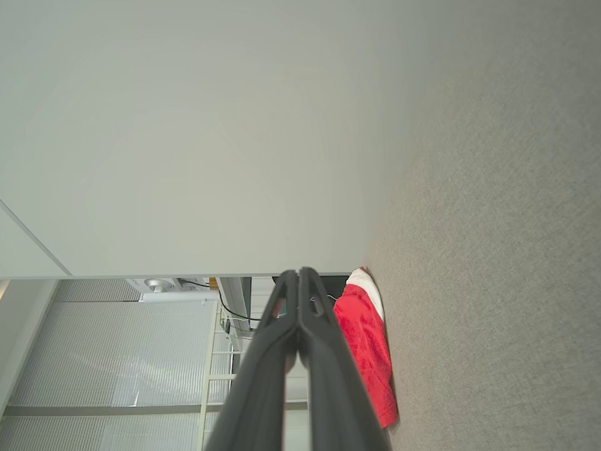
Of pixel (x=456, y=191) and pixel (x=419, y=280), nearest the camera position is pixel (x=456, y=191).
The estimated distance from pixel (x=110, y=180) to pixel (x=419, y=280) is 61.7cm.
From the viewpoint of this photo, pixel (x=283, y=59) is 48.2cm away.
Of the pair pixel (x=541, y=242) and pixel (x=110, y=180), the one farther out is pixel (x=110, y=180).
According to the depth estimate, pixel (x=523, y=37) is 19.5cm from the camera.
